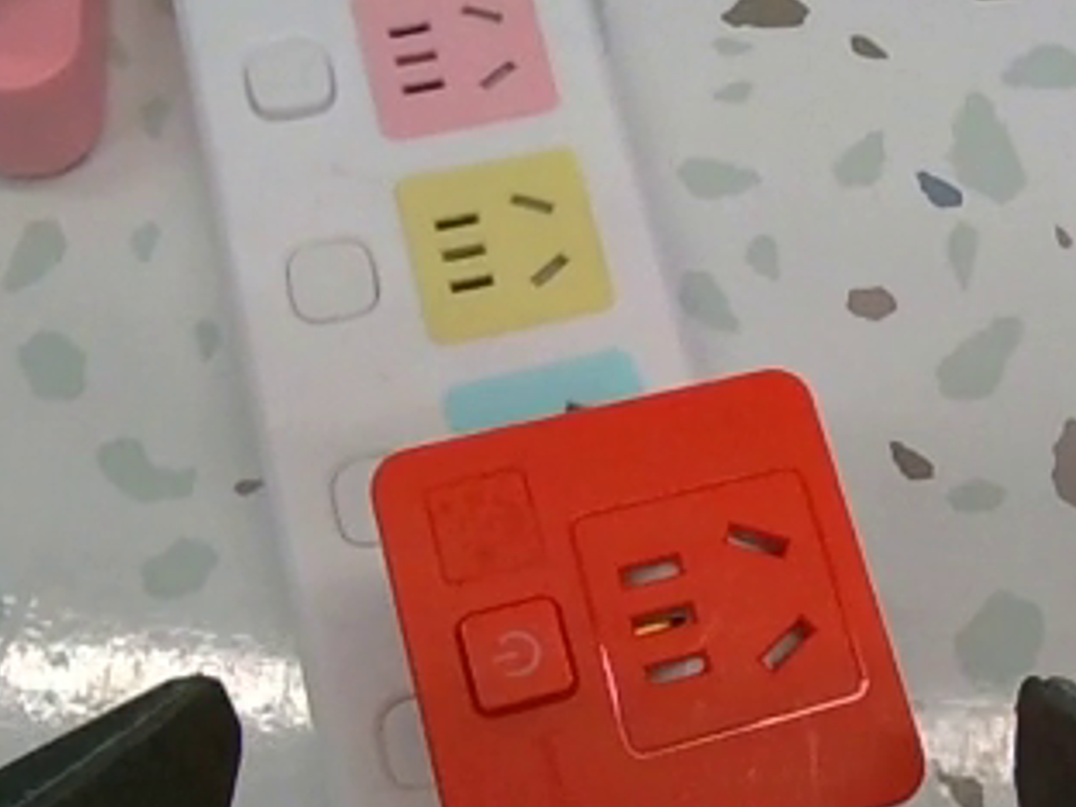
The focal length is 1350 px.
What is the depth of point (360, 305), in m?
0.239
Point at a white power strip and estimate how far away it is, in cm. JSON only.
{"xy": [446, 267], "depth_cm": 24.2}
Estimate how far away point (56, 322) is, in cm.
26.3
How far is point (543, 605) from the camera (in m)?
0.163
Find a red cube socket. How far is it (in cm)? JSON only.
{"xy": [639, 612], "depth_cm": 16.6}
